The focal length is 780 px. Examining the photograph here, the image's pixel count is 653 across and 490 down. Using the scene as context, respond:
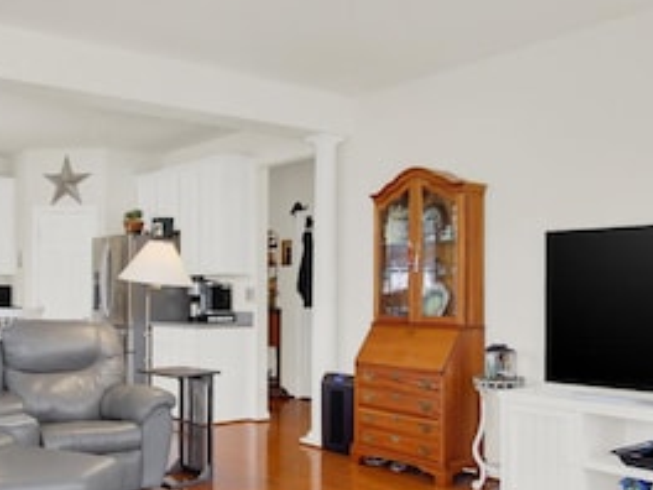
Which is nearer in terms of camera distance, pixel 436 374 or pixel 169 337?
pixel 436 374

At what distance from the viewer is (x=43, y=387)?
15.0 ft

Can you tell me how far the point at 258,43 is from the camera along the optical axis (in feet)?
15.4

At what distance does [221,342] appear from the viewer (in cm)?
680

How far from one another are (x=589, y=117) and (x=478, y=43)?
79 cm

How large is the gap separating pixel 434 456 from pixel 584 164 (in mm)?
1920

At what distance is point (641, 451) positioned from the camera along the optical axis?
12.3ft

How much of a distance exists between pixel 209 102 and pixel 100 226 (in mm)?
3640

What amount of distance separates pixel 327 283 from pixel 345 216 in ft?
1.74

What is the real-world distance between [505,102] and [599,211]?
0.97 m

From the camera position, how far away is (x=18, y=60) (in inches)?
173

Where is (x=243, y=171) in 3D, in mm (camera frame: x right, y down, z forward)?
(-744, -640, 7052)

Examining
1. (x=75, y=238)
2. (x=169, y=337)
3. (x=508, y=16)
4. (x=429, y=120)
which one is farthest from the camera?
(x=75, y=238)

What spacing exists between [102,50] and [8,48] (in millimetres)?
544

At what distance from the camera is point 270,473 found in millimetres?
4910

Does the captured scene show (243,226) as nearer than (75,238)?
Yes

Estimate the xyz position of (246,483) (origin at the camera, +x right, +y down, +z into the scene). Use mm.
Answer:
(-487, 1448, 4651)

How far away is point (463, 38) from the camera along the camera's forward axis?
4619 millimetres

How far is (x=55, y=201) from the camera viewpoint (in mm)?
8561

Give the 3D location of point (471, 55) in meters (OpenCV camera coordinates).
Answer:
(0.90, -1.17, 4.96)

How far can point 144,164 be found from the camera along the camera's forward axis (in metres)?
8.60

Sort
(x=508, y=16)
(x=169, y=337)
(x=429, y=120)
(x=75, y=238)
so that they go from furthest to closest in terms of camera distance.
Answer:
(x=75, y=238) > (x=169, y=337) > (x=429, y=120) > (x=508, y=16)

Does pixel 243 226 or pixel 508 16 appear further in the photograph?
pixel 243 226
